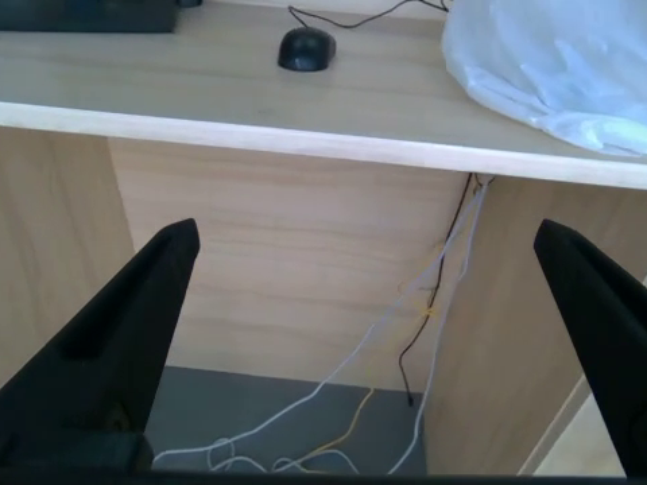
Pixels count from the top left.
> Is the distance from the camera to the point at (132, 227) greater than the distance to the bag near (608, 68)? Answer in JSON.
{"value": true}
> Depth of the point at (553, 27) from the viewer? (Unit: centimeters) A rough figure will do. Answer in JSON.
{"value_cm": 31}
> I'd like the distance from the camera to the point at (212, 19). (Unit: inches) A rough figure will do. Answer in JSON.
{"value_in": 23}
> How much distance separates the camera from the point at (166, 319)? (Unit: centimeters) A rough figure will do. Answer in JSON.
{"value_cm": 11}
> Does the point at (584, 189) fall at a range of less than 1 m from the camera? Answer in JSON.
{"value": true}
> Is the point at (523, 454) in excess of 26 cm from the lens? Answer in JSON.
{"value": true}
